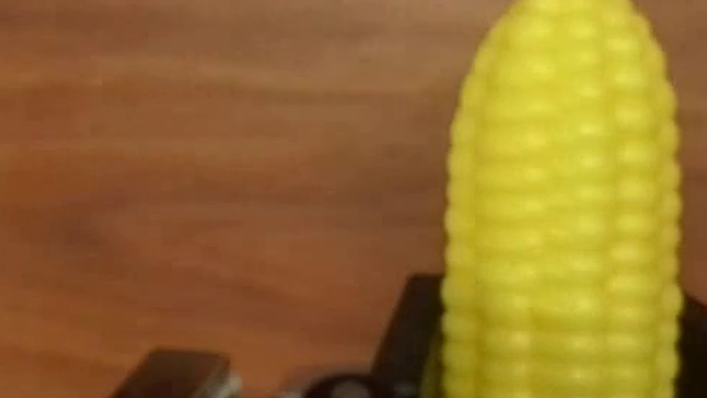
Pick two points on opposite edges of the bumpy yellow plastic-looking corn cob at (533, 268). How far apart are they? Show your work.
Real size: about 3.2 cm
Opposite edges: (447, 265), (676, 273)
Size in pixels = sqrt((676 - 447)^2 + (273 - 265)^2) = 229 px
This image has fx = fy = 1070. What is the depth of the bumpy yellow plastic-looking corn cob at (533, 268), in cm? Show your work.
Depth = focal length * real size / size in pixels = 1070 * 3.2 / 229 = 15.0 cm
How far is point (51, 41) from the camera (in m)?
0.197
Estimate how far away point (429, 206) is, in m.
0.188
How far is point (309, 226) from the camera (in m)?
0.192
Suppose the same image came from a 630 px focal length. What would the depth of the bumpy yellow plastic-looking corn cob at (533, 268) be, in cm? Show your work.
Depth = focal length * real size / size in pixels = 630 * 3.2 / 229 = 8.8 cm
